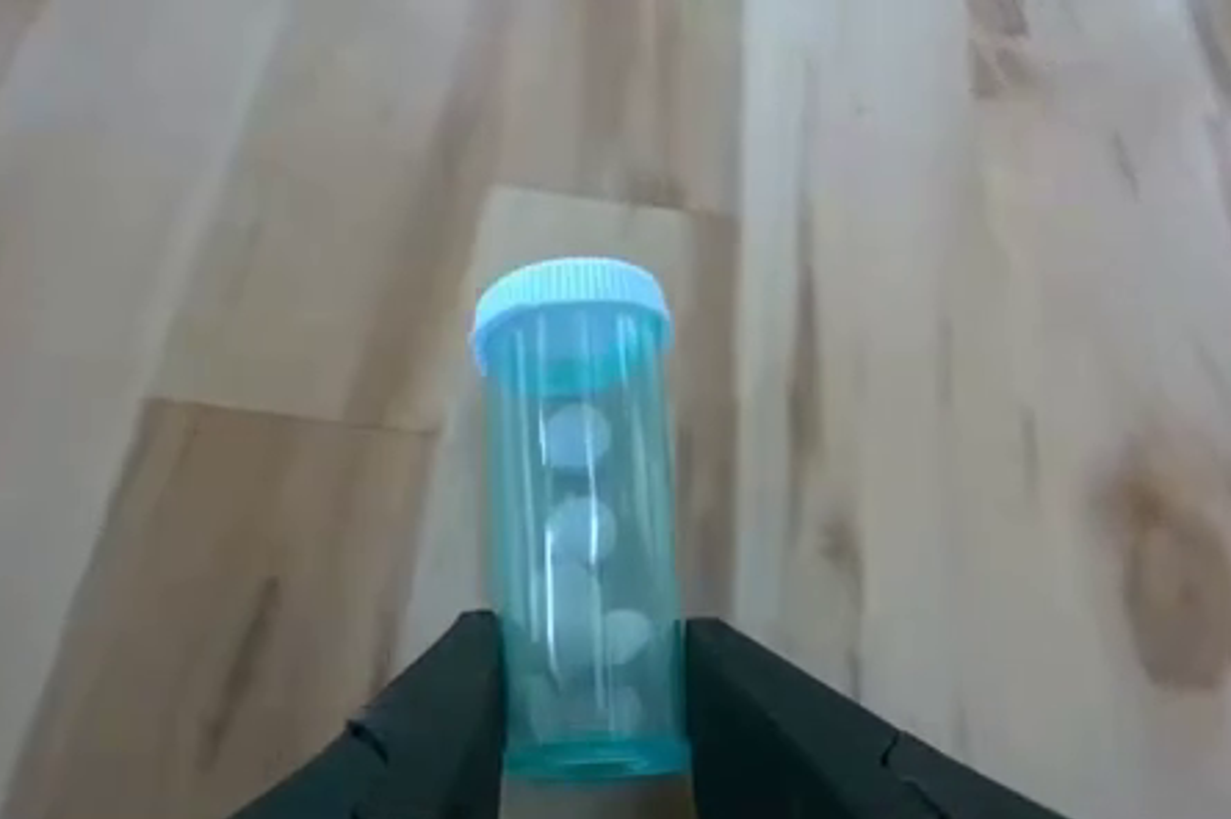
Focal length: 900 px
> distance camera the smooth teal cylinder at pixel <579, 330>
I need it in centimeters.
11.4
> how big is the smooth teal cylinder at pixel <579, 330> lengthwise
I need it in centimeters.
6.3
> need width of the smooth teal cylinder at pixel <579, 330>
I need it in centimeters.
2.3
